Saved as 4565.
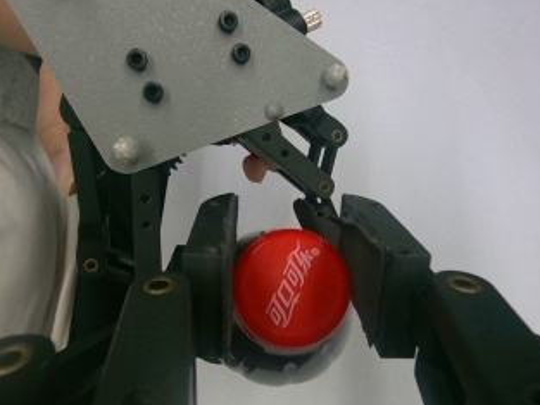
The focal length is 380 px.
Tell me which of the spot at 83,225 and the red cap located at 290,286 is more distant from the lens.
spot at 83,225
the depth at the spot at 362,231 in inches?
3.4
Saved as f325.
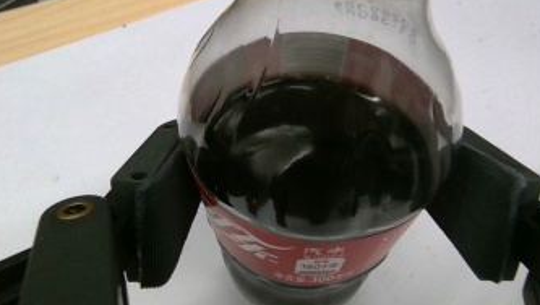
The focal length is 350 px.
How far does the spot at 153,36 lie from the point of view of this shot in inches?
10.3
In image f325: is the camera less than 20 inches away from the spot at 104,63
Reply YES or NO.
YES
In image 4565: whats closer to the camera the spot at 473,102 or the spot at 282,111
spot at 282,111
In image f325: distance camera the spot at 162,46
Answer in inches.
10.1
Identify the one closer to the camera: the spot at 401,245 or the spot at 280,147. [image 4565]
spot at 401,245
